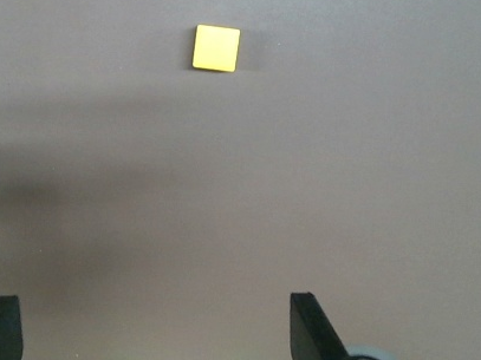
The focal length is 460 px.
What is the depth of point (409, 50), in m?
0.58
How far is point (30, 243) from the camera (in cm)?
64.9
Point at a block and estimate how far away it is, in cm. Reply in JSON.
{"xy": [216, 47], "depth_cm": 54.3}
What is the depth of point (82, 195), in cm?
63.0
